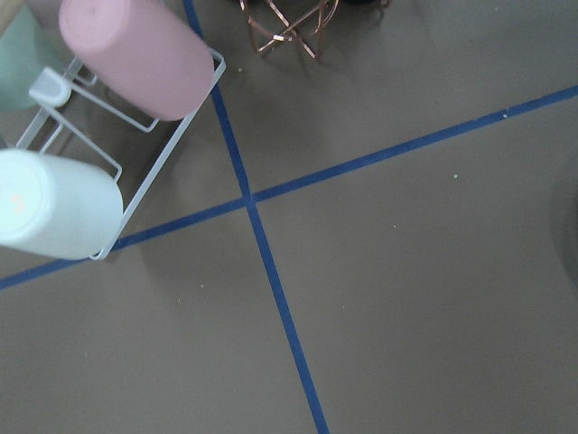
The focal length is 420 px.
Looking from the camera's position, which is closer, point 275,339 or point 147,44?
point 147,44

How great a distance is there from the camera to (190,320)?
0.404 metres

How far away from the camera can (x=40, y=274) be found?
41.1cm

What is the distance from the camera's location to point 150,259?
410 mm

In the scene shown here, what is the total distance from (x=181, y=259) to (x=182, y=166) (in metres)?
0.092

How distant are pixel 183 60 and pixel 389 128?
20.6 cm

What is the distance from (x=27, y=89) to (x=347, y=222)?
11.28 inches

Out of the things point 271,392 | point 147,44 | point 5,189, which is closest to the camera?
point 5,189

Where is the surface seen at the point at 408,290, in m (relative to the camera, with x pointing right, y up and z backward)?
(0.114, -0.068, -0.402)

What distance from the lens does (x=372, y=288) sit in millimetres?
403

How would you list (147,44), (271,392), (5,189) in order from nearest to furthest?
(5,189) < (147,44) < (271,392)

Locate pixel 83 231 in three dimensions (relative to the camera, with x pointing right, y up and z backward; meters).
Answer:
(-0.145, -0.008, -0.295)

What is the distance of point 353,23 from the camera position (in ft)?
1.398

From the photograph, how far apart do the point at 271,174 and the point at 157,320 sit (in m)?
0.179

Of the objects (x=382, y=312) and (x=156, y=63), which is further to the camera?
(x=382, y=312)

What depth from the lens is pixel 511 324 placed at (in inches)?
15.61

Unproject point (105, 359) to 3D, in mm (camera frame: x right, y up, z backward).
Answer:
(-177, -134, -402)

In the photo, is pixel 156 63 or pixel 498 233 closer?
pixel 156 63

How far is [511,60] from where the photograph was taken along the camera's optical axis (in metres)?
0.419

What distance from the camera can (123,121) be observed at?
42.1cm

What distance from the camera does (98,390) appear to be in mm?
400

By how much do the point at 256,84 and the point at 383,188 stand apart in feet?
0.537

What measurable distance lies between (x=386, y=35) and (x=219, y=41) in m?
0.168
